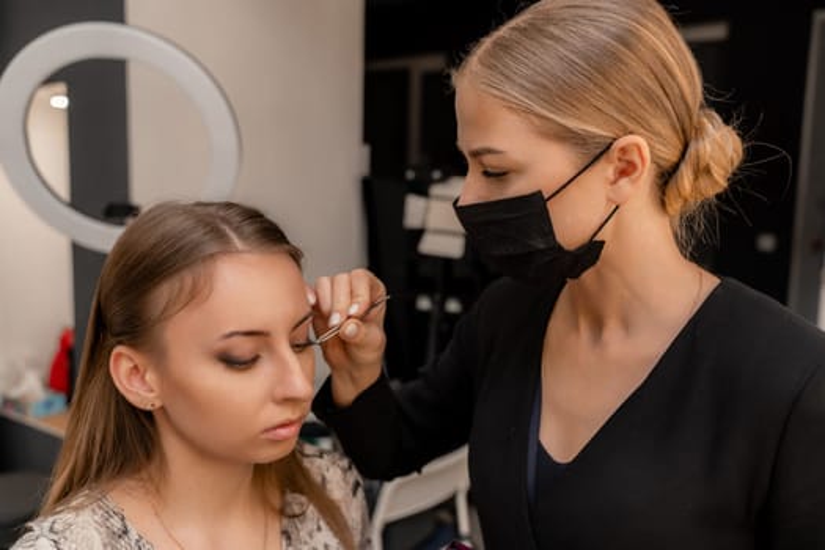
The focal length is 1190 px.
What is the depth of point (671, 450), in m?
0.966
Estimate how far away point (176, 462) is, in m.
1.062
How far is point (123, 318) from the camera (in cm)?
102.7
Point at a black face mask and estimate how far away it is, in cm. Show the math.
Pixel: (527, 236)
Endpoints: (461, 223), (602, 247)
Size in the image = sqrt((602 - 461)^2 + (247 - 223)^2) = 143 px
True size ≈ 12.5 cm
Distance = focal length * true size / size in the image = 1190 * 12.5 / 143 = 104.0 cm
